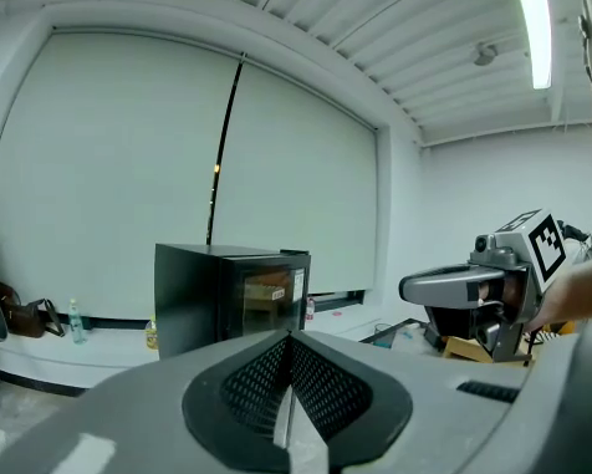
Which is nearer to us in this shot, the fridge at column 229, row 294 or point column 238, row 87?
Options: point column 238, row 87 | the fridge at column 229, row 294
the fridge at column 229, row 294
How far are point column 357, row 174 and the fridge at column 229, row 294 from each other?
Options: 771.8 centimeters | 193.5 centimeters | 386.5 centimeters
193.5 centimeters
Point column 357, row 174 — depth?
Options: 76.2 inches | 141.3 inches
76.2 inches
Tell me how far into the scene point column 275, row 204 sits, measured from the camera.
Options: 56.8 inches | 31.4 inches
56.8 inches
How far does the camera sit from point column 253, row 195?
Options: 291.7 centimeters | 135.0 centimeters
135.0 centimeters
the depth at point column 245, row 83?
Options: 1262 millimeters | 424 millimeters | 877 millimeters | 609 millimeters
1262 millimeters
